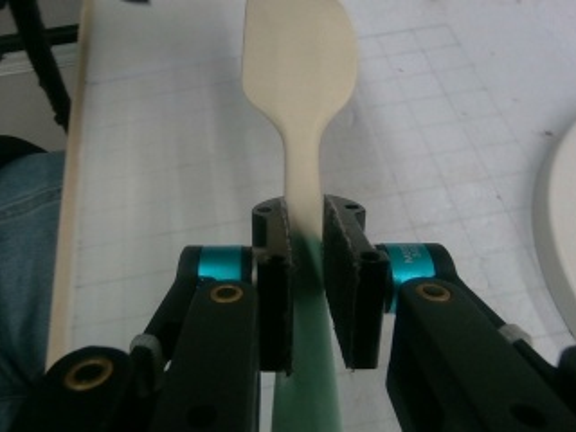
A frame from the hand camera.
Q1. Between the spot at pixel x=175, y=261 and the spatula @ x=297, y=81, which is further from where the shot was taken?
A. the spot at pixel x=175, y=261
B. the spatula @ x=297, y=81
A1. A

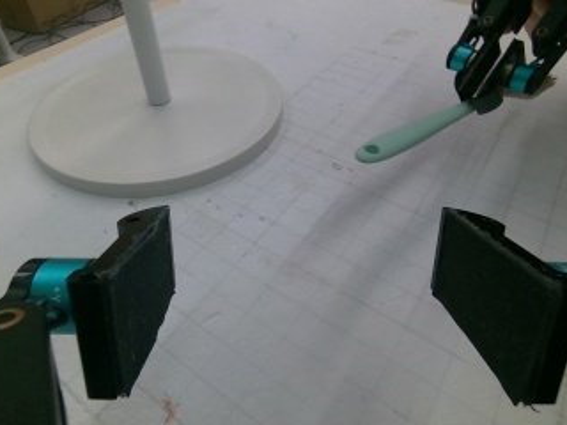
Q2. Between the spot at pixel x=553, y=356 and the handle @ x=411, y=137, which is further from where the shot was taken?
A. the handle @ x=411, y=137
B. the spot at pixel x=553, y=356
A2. A

